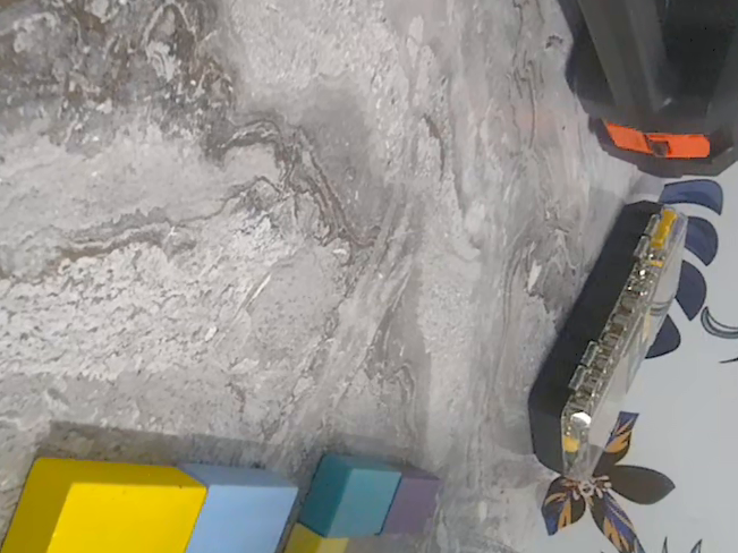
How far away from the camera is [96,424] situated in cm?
19.3

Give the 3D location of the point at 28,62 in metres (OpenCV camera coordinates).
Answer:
(-0.070, -0.041, 0.146)

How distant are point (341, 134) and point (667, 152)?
0.879 feet

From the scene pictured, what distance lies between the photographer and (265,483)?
0.257 m

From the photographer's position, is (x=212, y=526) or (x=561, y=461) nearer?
(x=212, y=526)

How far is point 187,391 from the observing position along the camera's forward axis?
0.739 ft

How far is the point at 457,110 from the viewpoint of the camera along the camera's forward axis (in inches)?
13.30

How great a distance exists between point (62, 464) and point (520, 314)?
0.373 meters

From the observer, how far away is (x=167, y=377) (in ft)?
0.701

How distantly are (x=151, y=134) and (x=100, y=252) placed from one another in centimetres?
3.0

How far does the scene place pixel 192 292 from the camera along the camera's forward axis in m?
0.214

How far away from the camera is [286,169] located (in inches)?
9.39

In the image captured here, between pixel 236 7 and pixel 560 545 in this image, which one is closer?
pixel 236 7

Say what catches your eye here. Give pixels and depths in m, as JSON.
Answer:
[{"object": "purple block", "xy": [415, 499], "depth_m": 0.396}]

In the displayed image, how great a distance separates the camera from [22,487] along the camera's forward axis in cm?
17.4

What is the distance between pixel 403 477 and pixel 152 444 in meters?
0.176

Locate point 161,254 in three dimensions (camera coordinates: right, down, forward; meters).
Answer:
(-0.056, -0.006, 0.197)

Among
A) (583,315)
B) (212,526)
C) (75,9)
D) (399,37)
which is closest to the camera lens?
(75,9)
